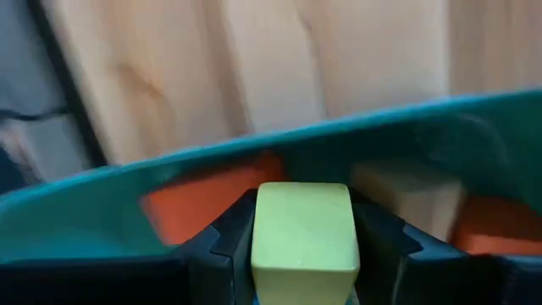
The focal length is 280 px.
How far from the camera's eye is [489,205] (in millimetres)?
108

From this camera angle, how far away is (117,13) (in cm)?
13.5

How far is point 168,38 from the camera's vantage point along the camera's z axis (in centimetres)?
13.3

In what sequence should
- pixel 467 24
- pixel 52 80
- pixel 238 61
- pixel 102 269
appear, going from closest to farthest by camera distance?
pixel 102 269, pixel 467 24, pixel 238 61, pixel 52 80

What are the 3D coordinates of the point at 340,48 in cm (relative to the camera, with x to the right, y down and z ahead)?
(2.7, -4.4, 11.6)

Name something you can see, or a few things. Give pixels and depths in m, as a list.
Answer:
- pale green cube [303, 227]: 0.078 m

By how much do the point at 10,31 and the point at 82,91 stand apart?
0.049 m

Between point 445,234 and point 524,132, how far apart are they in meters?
0.054

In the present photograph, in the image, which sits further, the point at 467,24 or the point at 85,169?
the point at 85,169

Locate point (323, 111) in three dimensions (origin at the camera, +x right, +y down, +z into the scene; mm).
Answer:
(22, -19, 127)

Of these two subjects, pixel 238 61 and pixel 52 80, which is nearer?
pixel 238 61

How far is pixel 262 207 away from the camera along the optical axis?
3.24 inches

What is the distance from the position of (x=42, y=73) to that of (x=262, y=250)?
0.173 meters

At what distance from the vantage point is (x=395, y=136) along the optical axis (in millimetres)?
117

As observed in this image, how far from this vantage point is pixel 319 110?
12.7 cm

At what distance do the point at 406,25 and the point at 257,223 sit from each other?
94 mm

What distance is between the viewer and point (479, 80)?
0.354ft

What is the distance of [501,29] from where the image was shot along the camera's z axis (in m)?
0.101
